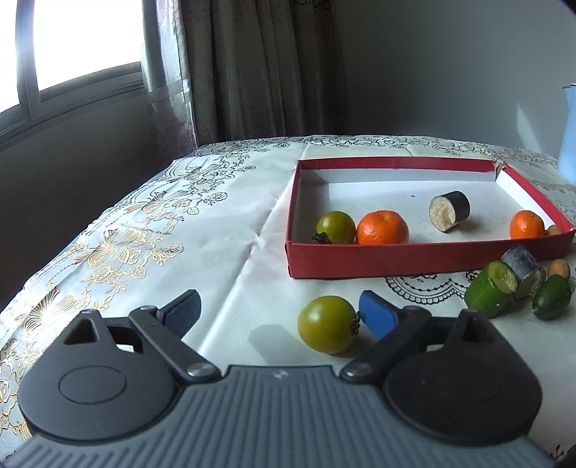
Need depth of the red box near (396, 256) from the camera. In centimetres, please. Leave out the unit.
17.9
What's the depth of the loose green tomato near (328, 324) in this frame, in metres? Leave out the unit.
0.134
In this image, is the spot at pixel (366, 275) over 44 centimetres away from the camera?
Nope.
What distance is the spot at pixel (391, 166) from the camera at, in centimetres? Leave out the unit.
32.5
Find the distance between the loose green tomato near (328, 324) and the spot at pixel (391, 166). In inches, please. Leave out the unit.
10.3
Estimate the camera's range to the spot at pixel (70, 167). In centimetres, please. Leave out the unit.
54.4
